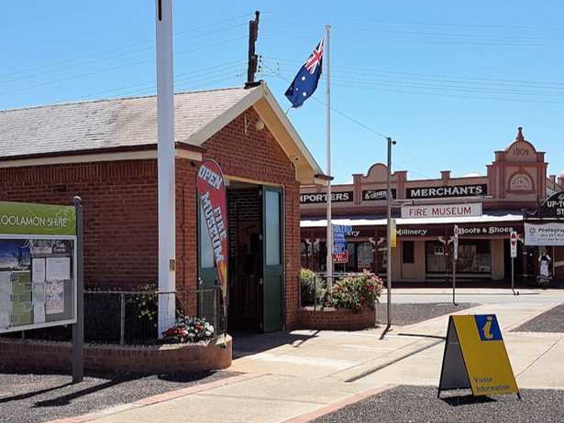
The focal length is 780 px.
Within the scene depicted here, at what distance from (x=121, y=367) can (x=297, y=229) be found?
6.48 meters

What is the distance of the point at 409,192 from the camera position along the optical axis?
138 feet

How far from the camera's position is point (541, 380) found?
32.6 ft

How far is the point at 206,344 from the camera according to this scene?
10645mm

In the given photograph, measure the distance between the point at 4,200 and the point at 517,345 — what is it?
9.34m

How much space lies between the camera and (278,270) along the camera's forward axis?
15659 millimetres

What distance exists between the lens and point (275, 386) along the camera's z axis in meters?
9.41

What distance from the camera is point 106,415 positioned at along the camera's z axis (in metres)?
7.87

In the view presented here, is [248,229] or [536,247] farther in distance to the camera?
[536,247]

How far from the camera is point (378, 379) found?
10.3m

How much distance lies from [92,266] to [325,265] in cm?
2912

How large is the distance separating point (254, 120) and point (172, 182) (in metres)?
3.77

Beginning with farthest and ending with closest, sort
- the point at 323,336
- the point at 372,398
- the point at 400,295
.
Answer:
the point at 400,295
the point at 323,336
the point at 372,398

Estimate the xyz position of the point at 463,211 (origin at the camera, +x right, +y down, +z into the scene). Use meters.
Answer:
(8.87, 0.02, 37.53)

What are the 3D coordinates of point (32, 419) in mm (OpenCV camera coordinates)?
(-2446, 2049, 7710)

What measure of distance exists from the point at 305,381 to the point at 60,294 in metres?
3.25

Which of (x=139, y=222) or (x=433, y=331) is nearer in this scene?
(x=139, y=222)

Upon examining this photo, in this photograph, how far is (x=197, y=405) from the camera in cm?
836

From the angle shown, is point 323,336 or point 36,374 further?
point 323,336

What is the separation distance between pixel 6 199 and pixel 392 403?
8323 millimetres

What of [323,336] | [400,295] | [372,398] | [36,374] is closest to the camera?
[372,398]

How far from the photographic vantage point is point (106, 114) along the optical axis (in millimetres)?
14319

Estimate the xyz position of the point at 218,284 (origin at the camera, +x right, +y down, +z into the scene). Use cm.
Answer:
(-106, 122, 1306)
